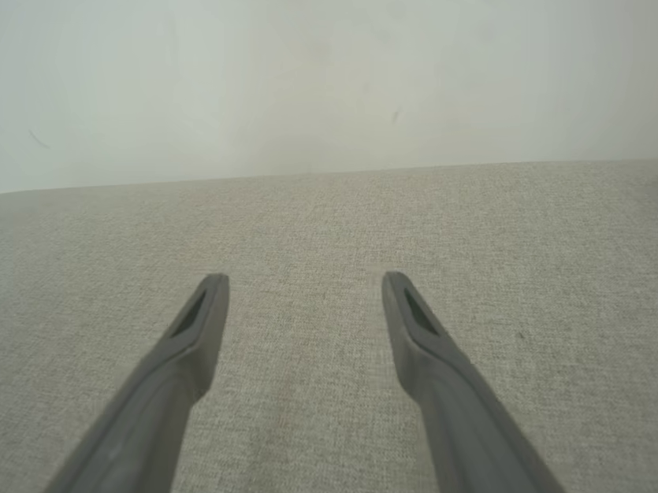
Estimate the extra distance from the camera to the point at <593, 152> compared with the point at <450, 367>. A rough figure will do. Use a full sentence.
Subtracting the depth of the point at <450, 367> from that of the point at <593, 152> gives 13 in.
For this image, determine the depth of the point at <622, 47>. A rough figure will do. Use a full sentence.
From the viewpoint of this photo, the point at <622, 47> is 14 in away.
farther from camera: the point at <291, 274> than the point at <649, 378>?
Yes.
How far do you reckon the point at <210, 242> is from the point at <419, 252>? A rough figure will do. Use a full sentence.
The distance of the point at <210, 242> from the point at <419, 252> is about 5 in.
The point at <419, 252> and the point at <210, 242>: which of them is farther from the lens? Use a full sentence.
Looking at the point at <419, 252> and the point at <210, 242>, the one further back is the point at <210, 242>.
